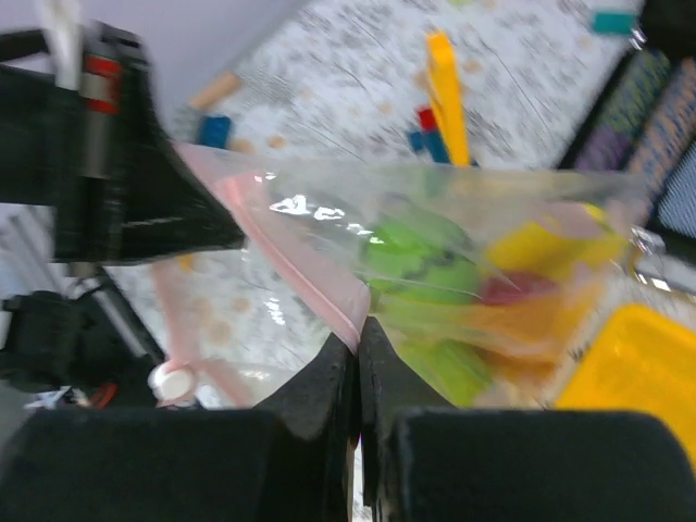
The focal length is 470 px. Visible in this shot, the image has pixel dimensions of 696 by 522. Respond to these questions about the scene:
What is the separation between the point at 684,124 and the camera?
437mm

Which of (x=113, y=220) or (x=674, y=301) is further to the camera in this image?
(x=674, y=301)

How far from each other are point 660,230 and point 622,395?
151mm

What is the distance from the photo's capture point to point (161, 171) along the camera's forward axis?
0.229 metres

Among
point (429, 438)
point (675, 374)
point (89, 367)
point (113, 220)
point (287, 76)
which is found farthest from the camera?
point (287, 76)

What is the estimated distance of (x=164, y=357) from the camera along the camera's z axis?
21.40 inches

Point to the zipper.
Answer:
(294, 272)

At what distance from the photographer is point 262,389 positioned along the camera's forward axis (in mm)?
495

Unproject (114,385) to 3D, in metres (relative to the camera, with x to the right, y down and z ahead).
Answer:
(-0.265, 0.141, 0.536)

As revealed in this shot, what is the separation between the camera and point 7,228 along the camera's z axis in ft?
2.267

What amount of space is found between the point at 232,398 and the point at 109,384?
0.153m

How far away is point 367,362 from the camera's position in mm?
101

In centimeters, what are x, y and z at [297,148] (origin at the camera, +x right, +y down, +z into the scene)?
(-6.4, -14.4, 60.5)

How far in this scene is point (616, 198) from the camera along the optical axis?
43.7cm

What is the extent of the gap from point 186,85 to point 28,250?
335 mm

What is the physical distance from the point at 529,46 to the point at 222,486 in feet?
2.137

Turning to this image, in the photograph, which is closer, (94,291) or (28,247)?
(94,291)

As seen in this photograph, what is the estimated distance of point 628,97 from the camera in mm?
463
